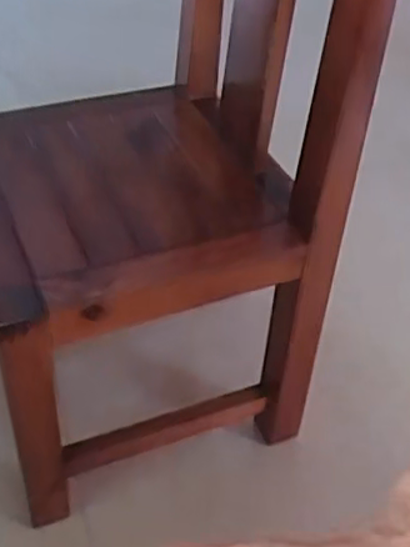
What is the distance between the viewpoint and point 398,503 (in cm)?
26.8

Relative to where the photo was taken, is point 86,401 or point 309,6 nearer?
point 309,6

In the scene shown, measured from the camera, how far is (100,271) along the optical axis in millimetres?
815

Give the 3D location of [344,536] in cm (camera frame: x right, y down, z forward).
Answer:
(4.9, 9.2, 25.8)

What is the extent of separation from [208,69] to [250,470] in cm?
63.0

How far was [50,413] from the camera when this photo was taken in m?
0.923

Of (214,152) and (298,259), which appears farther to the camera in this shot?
(214,152)

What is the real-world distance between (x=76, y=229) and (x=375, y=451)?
25.22 inches

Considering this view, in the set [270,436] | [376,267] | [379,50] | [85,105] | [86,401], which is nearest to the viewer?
[379,50]

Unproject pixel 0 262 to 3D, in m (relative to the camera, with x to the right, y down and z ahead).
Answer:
(-0.232, -0.012, 0.827)

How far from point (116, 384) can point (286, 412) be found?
309 millimetres

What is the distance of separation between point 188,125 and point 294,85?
170mm

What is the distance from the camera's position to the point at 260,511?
3.791ft

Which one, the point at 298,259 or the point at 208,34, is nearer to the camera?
the point at 298,259

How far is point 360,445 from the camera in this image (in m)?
1.208

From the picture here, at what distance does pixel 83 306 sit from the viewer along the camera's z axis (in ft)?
2.599

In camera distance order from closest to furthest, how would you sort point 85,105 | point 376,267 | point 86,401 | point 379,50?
point 379,50 → point 85,105 → point 86,401 → point 376,267

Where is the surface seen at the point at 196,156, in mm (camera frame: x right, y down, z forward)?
(-12, -174, 1073)

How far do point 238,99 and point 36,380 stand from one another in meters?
0.570

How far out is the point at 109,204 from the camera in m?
0.944

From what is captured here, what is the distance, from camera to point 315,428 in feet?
3.900

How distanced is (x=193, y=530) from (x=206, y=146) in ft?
1.921

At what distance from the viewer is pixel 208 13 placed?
1.039 meters
